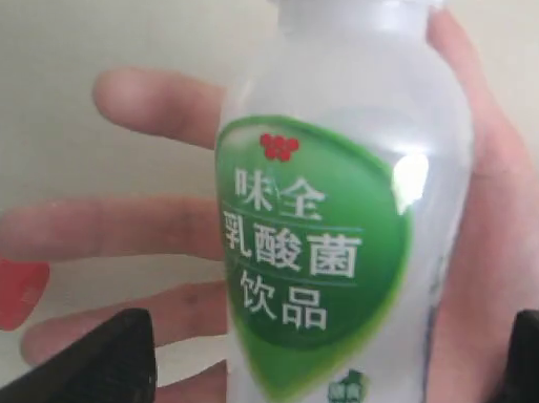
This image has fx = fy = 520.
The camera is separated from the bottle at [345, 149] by 0.10 m.
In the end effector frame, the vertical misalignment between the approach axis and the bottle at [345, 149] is 0.05 m up.
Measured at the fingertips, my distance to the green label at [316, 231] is 0.03 m.
